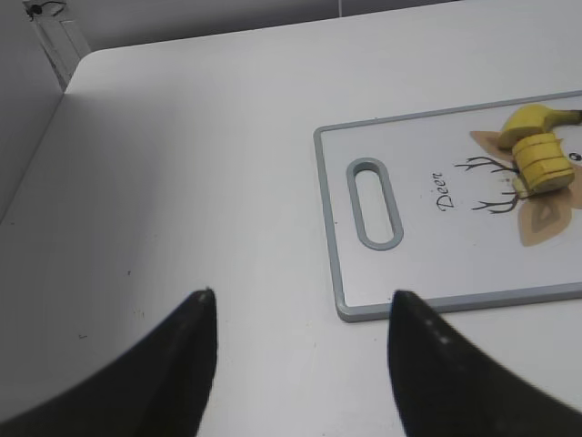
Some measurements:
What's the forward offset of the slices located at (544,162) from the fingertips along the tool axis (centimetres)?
27.3 cm

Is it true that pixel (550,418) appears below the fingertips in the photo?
yes

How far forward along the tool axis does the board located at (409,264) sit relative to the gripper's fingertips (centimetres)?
22.8 cm

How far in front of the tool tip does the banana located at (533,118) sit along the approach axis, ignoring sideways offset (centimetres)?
32.0 cm

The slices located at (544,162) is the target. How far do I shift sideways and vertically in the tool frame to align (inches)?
8.2 in right, 1.1 in down

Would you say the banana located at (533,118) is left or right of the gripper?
right

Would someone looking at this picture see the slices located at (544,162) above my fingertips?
yes

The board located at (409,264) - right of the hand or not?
yes

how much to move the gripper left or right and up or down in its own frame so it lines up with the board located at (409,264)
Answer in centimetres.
9.2 cm right, 10.2 cm down

